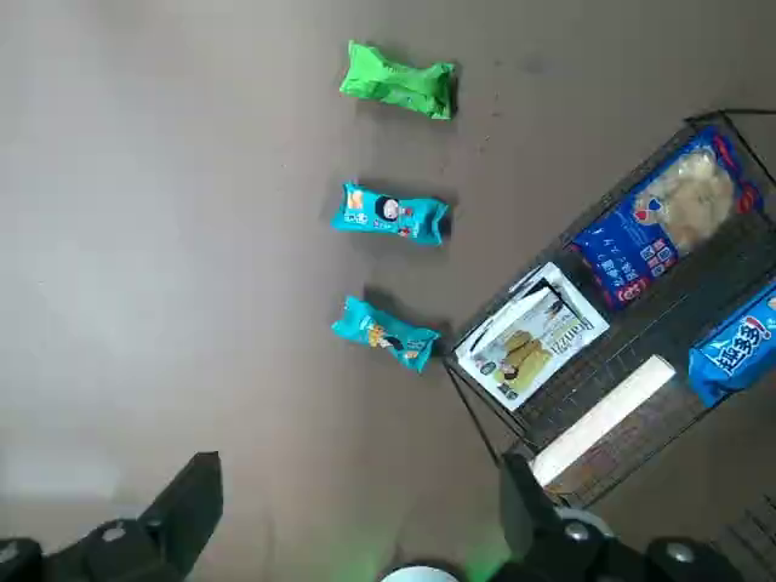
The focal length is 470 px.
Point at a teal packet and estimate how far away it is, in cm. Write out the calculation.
Pixel: (367, 326)
Edges: (344, 314), (431, 354)
Size in pixels = sqrt((431 - 344)^2 + (354 - 314)^2) = 96 px
Actual size: about 11.5 cm
Distance = focal length * actual size / size in pixels = 470 * 11.5 / 96 = 56.3 cm
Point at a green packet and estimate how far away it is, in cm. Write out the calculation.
Pixel: (376, 78)
Edges: (349, 69), (451, 93)
Size in pixels = sqrt((451 - 349)^2 + (93 - 69)^2) = 105 px
Actual size: about 11.5 cm
Distance = focal length * actual size / size in pixels = 470 * 11.5 / 105 = 51.5 cm
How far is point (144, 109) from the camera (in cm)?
54.7
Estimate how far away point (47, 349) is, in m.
0.61
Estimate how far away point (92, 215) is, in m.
0.57
